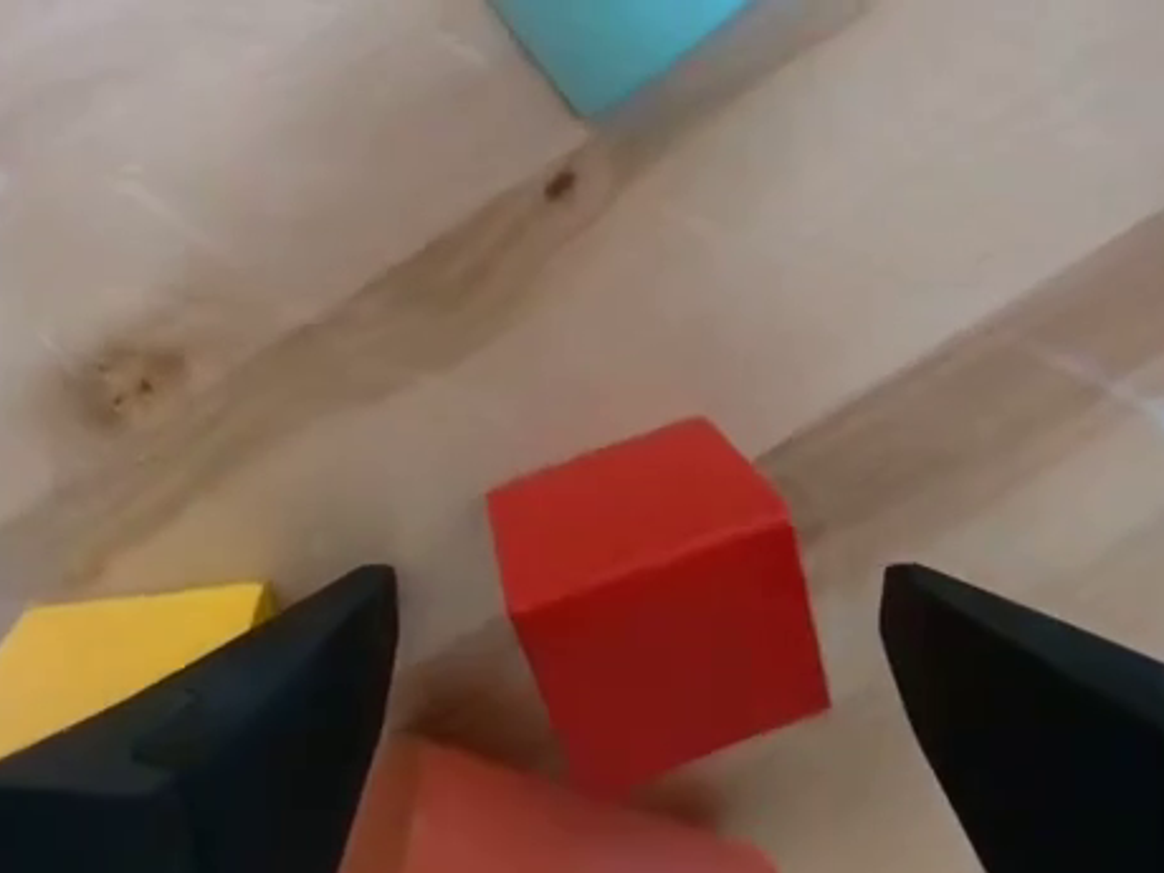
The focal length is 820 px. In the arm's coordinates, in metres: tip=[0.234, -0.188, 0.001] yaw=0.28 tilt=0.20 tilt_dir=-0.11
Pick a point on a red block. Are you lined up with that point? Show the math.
Red block: pixel (641, 532)
Spot straight below the gripper: (631, 606)
Offset right in the image: about -0.004 m
Offset up in the image: about 0.021 m
Image right, in the arm's axes = (cos(yaw), sin(yaw)) = (cos(0.28), sin(0.28)) = (0.961, 0.276)
Image up, in the arm's axes = (-sin(yaw), cos(yaw)) = (-0.276, 0.961)
Move = offset right * image right + offset up * image up = -0.004 * (0.961, 0.276) + 0.021 * (-0.276, 0.961) = (-0.010, 0.019) m
Goal = tip + move = (0.234, -0.188) + (-0.010, 0.019) = (0.224, -0.169) m
Length of the move = sqrt((-0.010)^2 + 0.019^2) = 0.021 m
Lined up (within 0.02 m)? 0.021 >= 0.02, so no
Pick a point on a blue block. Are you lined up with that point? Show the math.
Blue block: pixel (603, 41)
Spot straight below the gripper: (631, 606)
Offset right in the image: about -0.007 m
Offset up in the image: about 0.067 m
Image right, in the arm's axes = (cos(yaw), sin(yaw)) = (cos(0.28), sin(0.28)) = (0.961, 0.276)
Image up, in the arm's axes = (-sin(yaw), cos(yaw)) = (-0.276, 0.961)
Move = offset right * image right + offset up * image up = -0.007 * (0.961, 0.276) + 0.067 * (-0.276, 0.961) = (-0.025, 0.062) m
Goal = tip + move = (0.234, -0.188) + (-0.025, 0.062) = (0.209, -0.126) m
Length of the move = sqrt((-0.025)^2 + 0.062^2) = 0.067 m
Lined up (within 0.02 m)? 0.067 >= 0.02, so no
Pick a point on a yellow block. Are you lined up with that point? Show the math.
Yellow block: pixel (84, 654)
Spot straight below the gripper: (631, 606)
Offset right in the image: about -0.067 m
Offset up in the image: about 0.004 m
Image right, in the arm's axes = (cos(yaw), sin(yaw)) = (cos(0.28), sin(0.28)) = (0.961, 0.276)
Image up, in the arm's axes = (-sin(yaw), cos(yaw)) = (-0.276, 0.961)
Move = offset right * image right + offset up * image up = -0.067 * (0.961, 0.276) + 0.004 * (-0.276, 0.961) = (-0.065, -0.015) m
Goal = tip + move = (0.234, -0.188) + (-0.065, -0.015) = (0.169, -0.203) m
Length of the move = sqrt((-0.065)^2 + (-0.015)^2) = 0.067 m
Lined up (within 0.02 m)? 0.067 >= 0.02, so no
